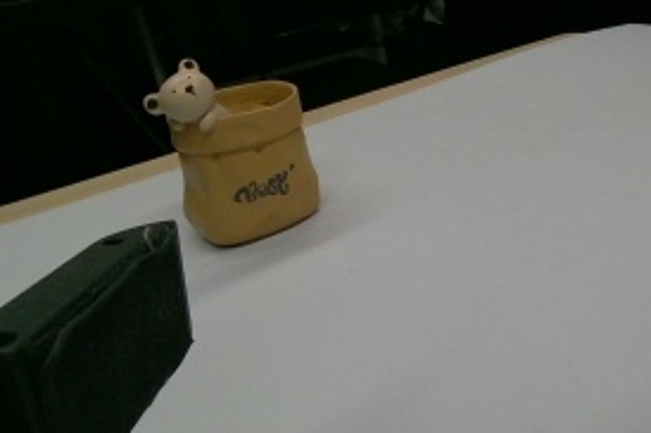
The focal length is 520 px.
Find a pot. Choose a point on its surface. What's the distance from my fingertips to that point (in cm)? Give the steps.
Where the fingertips would meet: pixel (449, 247), depth ≈ 11.2 cm
Pot: pixel (248, 165), depth ≈ 29.0 cm
Forward = object depth - fingertip depth = 29.0 - 11.2 = 17.8 cm
Right of the fingertips ≈ -9.7 cm
Down from the fingertips ≈ -4.3 cm
Straight-line distance = √(forward² + right² + down²) = √(17.8² + (-9.7)² + (-4.3)²) = 20.7 cm
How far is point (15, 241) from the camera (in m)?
0.35
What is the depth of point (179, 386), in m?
0.22
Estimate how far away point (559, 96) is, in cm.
46.9
